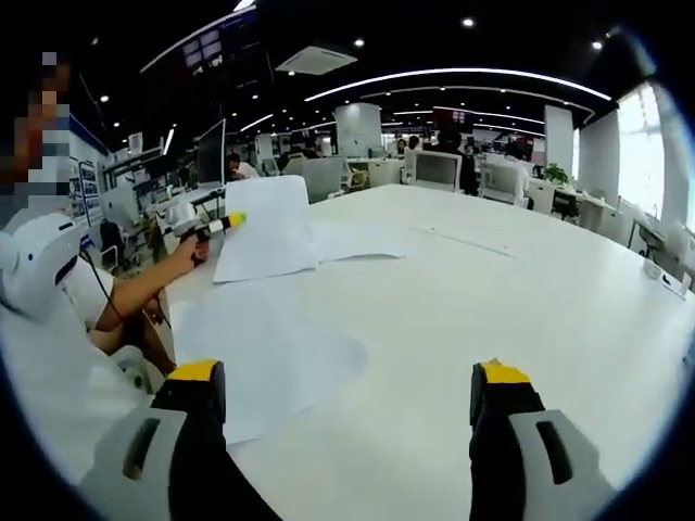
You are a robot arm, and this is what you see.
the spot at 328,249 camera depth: 49.0 centimeters
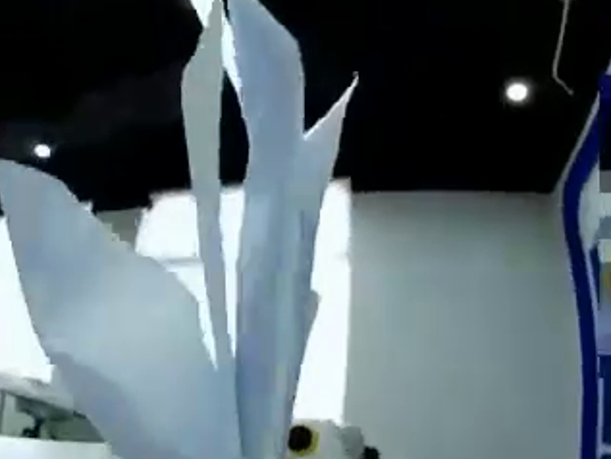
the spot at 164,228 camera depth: 321.7 centimeters
